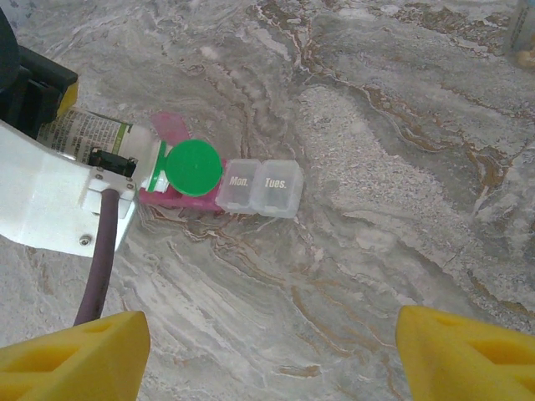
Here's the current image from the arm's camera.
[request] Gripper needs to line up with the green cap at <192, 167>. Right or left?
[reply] left
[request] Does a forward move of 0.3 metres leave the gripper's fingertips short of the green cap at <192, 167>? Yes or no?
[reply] no
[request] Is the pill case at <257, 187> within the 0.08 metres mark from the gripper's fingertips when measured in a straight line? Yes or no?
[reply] no
